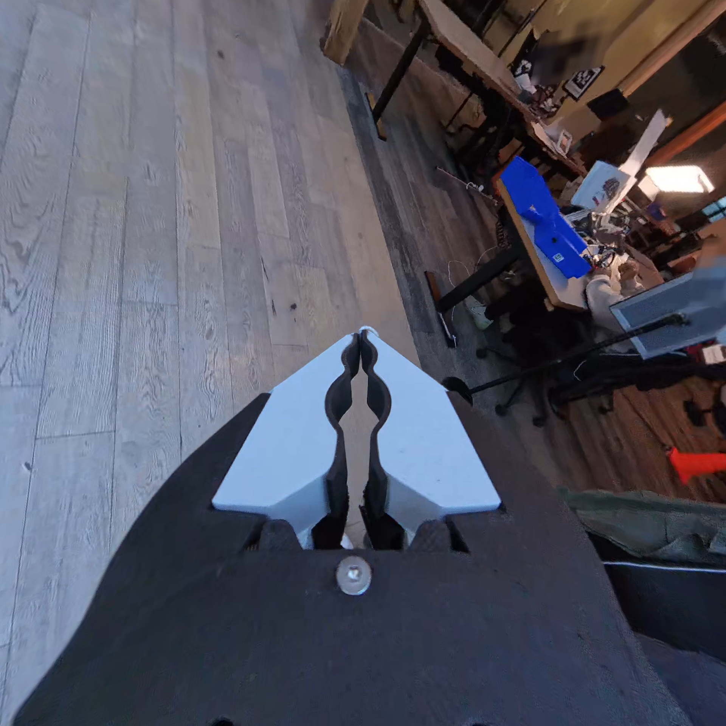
the surface at <292, 50> z-depth (metres):
2.34
camera range to the surface at <660, 343> (metres):
1.11
deeper of the surface at <518, 563> and the surface at <697, 161>:
surface at <697, 161>
the surface at <518, 563> distance from the surface at <72, 435> (metres):
1.17
camera range to the surface at <72, 435> (metres):
0.85
the surface at <11, 554> camera depth (metres):
0.72
Euclidean the surface at <697, 161>–the surface at <660, 343> (metres):
6.69
